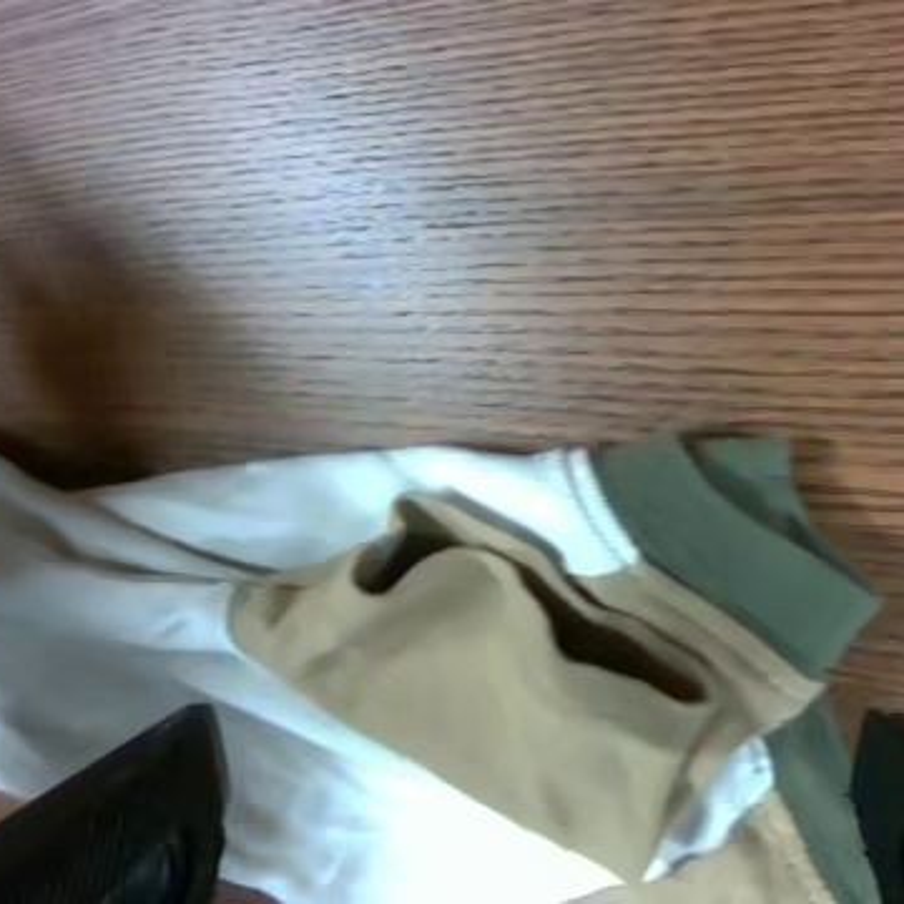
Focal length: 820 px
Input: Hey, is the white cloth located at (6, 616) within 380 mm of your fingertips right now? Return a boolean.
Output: True
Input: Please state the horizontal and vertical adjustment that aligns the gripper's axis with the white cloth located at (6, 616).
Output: 132 mm left, 45 mm down
